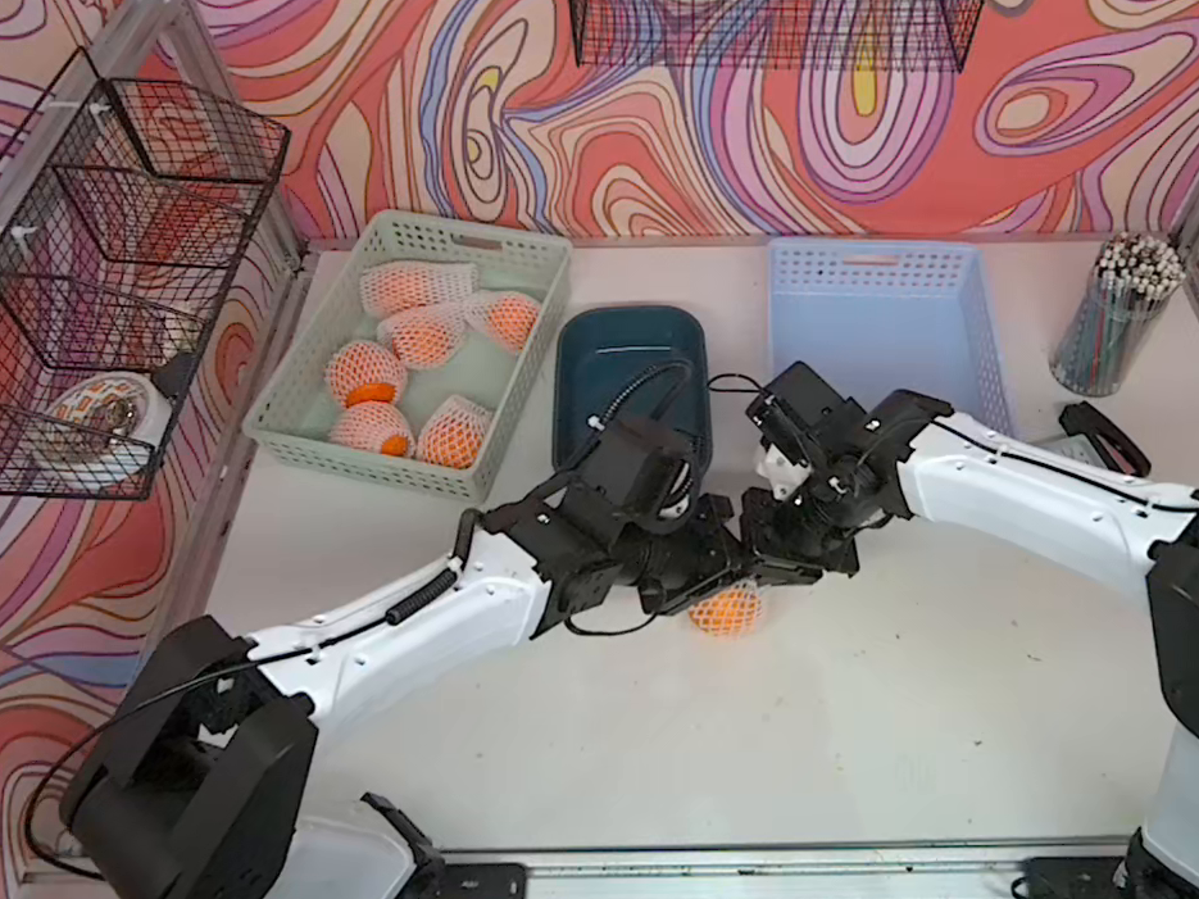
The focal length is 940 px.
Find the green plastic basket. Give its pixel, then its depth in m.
(293, 407), 1.025 m
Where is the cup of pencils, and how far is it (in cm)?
(1134, 276), 94.0 cm
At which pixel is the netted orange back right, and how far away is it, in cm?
(507, 317), 107.1 cm
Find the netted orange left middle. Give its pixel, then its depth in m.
(360, 362), 1.010 m
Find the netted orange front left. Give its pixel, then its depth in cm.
(376, 427), 95.6 cm
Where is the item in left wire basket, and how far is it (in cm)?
(122, 404), 72.2 cm
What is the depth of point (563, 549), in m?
0.610
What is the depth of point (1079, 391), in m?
1.072
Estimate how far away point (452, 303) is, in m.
1.103
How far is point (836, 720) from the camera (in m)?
0.857
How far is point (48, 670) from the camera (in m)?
0.807
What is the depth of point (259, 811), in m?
0.413
